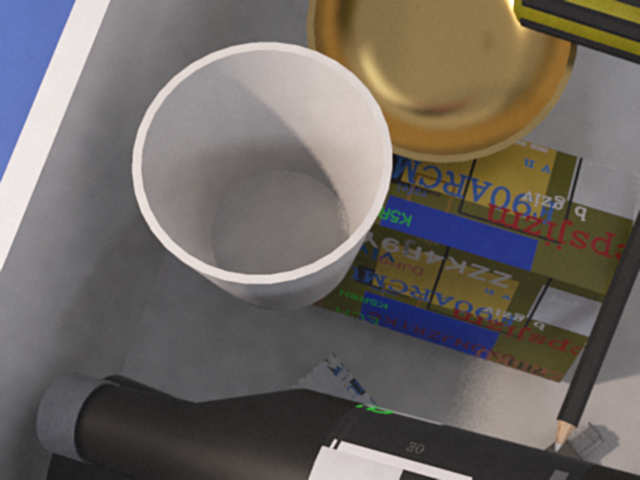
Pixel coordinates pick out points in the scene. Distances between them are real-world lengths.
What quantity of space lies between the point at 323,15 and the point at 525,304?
15.3 cm

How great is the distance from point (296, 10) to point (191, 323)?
180 mm

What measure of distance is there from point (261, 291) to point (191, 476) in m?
0.072

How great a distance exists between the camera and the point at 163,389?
0.580 m

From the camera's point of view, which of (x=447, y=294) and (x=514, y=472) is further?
(x=447, y=294)

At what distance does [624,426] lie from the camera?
1.876 ft

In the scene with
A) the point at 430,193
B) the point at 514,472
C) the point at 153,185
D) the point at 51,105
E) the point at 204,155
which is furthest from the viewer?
the point at 430,193

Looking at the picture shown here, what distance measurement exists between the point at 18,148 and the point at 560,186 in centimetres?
23.5

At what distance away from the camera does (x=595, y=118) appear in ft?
2.010

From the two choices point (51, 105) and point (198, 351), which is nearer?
point (51, 105)

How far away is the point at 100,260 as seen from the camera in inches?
19.03

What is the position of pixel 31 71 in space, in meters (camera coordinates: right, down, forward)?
(-0.156, -0.091, 0.628)

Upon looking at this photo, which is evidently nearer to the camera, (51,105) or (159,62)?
(51,105)

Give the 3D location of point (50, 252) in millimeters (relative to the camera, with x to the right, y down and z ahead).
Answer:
(-97, 4, 417)

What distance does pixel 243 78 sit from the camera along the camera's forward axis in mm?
430

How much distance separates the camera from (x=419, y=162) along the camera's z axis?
1.649 ft

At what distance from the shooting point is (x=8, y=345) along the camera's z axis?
1.321 feet

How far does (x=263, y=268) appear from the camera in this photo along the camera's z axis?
0.476 metres

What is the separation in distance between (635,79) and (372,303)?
0.195 m

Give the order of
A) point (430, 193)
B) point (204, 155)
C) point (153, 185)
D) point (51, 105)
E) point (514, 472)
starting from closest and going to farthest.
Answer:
point (514, 472)
point (51, 105)
point (153, 185)
point (204, 155)
point (430, 193)

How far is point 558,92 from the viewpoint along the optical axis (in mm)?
491

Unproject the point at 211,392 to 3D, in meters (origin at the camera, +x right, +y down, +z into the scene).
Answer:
(-0.054, 0.076, 0.579)
